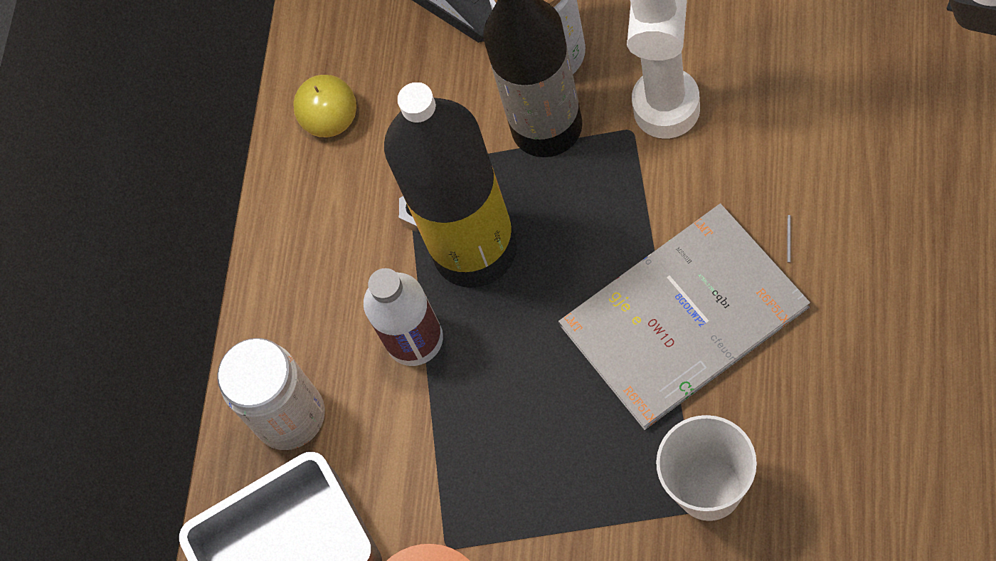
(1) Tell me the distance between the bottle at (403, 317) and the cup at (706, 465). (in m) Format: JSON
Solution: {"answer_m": 0.32}
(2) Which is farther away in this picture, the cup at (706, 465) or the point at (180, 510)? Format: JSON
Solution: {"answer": "point at (180, 510)"}
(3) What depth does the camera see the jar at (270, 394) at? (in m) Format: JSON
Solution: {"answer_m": 1.47}
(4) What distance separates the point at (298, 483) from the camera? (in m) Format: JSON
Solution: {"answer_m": 1.56}
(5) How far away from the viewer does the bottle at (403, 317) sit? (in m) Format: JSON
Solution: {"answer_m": 1.50}
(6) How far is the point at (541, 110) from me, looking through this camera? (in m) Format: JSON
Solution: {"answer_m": 1.58}
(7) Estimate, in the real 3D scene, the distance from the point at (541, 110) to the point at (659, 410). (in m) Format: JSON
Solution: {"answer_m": 0.32}
